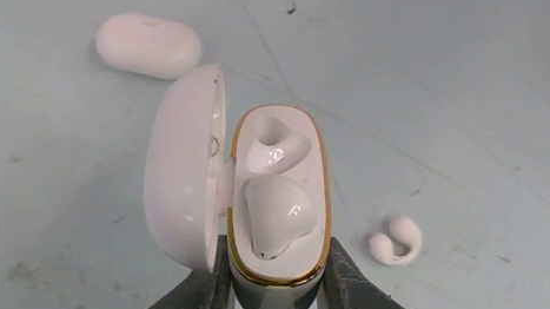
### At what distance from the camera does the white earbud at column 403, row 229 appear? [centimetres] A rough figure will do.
about 26 centimetres

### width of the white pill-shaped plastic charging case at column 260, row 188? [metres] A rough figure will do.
about 0.04 metres

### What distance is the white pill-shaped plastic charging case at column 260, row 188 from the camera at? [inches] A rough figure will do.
about 4 inches

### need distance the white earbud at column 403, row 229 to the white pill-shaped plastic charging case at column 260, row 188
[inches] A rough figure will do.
about 7 inches

